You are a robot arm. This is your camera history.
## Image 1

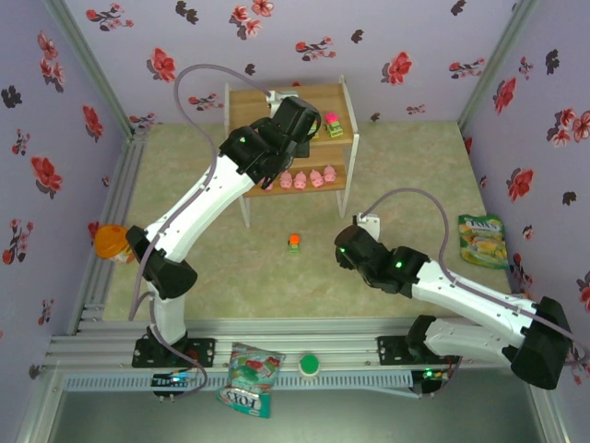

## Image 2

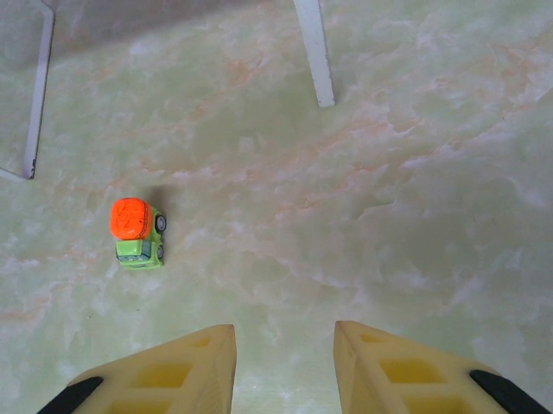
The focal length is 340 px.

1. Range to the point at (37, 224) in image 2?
29.5 centimeters
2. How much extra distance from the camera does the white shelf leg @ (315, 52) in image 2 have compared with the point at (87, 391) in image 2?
13.9 centimeters
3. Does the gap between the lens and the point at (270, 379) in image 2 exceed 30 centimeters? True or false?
false
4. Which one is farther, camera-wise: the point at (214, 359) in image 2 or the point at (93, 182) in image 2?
the point at (93, 182) in image 2
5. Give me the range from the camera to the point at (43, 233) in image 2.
29.1 centimeters
